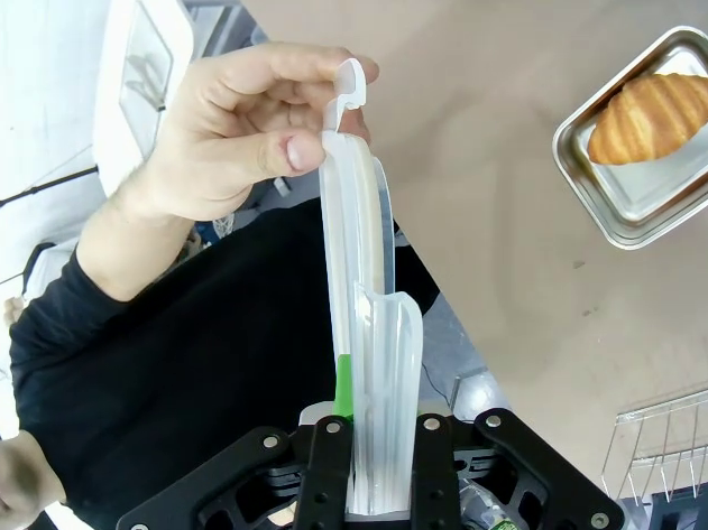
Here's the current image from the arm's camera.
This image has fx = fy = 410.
Find the depth of the point at 513,442. Answer in centimeters. A rough figure will do. Number only.
Answer:
9
70 cm: is the point at 553,160 farther than that from the camera? Reply YES or NO.
Answer:
NO.
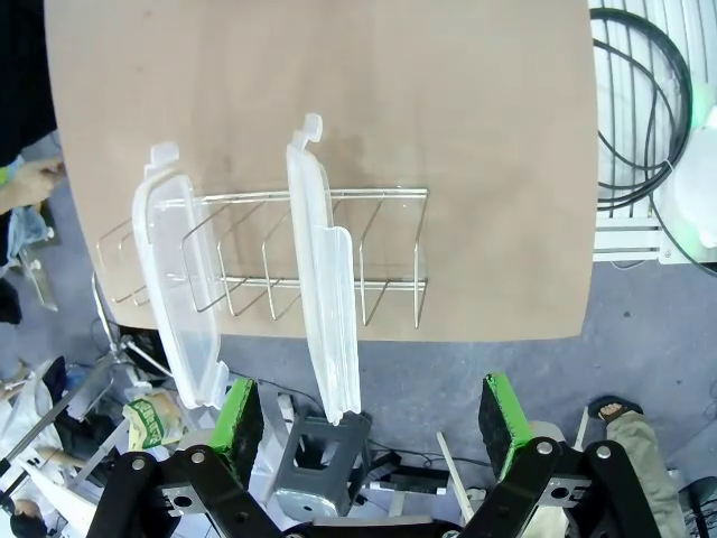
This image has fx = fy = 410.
Find the depth of the point at 601,116. Answer in centimeters. A rough figure will do. Number only.
Answer:
39
90 cm: is the point at 436,437 farther than that from the camera? Reply YES or NO.
Answer:
YES.
